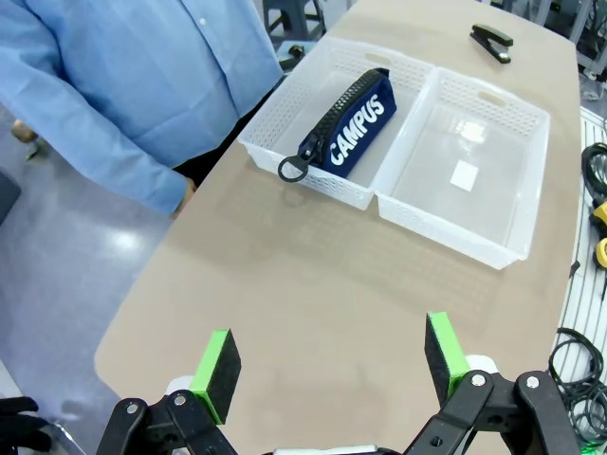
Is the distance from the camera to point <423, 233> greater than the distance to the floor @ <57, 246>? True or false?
False

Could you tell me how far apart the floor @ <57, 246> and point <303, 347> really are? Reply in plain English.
The Euclidean distance from the floor @ <57, 246> to point <303, 347> measures 76.3 in.

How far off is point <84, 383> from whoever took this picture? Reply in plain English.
The distance between the camera and point <84, 383> comes out to 52.6 in.

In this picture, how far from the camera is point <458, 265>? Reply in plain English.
Measured from the camera, point <458, 265> is 17.5 in away.

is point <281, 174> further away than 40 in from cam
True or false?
False

